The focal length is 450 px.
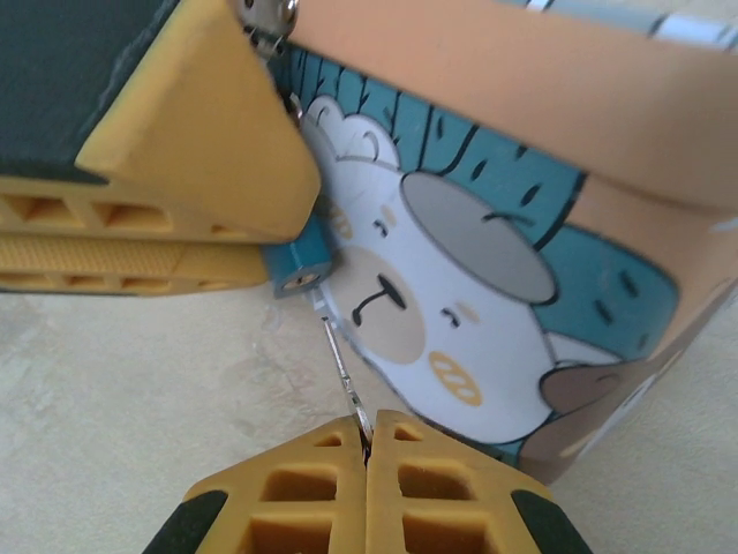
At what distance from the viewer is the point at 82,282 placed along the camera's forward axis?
90mm

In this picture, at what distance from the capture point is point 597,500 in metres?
0.132

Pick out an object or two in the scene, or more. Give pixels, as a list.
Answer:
- white cartoon bear (392, 277)

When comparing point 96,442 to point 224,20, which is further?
point 96,442

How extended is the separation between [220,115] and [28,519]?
178mm

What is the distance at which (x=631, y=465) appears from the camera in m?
0.136

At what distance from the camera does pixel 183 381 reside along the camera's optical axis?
184 mm

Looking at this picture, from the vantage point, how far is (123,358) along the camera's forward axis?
196mm

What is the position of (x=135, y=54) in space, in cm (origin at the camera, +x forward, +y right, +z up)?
(6.1, -3.2, 3.0)

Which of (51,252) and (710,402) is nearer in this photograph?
(51,252)

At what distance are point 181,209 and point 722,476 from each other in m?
0.160

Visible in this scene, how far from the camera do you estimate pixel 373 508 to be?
0.061m

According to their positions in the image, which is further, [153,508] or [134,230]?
[153,508]

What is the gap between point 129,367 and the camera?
0.193m

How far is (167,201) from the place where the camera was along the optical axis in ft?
0.205

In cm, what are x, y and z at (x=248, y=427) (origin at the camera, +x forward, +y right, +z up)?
(16.7, -4.6, -5.6)

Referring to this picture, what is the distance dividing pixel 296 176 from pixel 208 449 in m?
0.123

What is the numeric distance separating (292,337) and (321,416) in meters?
0.036
